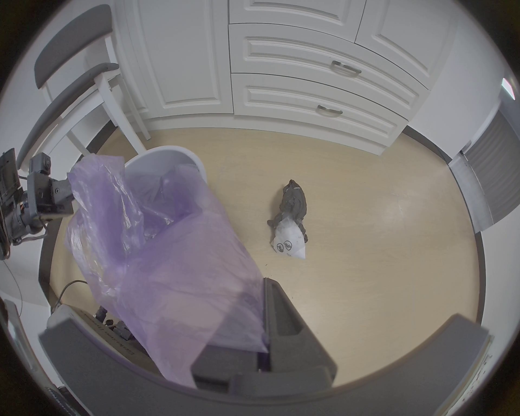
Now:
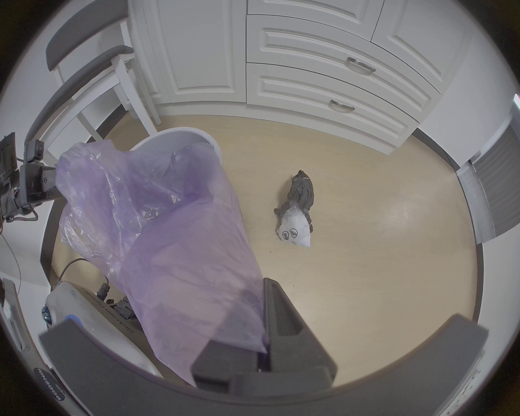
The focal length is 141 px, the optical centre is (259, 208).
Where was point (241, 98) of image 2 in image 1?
[228, 109]
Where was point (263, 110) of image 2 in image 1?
[251, 120]
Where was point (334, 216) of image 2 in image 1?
[328, 223]
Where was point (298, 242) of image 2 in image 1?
[293, 254]
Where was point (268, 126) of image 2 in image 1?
[257, 136]
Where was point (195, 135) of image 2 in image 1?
[180, 154]
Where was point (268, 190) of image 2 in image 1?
[260, 202]
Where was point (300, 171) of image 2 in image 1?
[291, 181]
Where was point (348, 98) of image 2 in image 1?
[335, 102]
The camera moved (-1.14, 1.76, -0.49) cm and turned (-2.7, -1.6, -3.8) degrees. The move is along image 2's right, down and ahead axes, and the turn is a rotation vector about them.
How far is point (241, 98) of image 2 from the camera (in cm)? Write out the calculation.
Same point in image 1: (228, 109)
Lens distortion: too large to triangulate
Depth by eye ≈ 51.5 cm
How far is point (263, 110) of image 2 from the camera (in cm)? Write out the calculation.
Same point in image 1: (251, 120)
Lens distortion: too large to triangulate
Depth by eye ≈ 56.7 cm
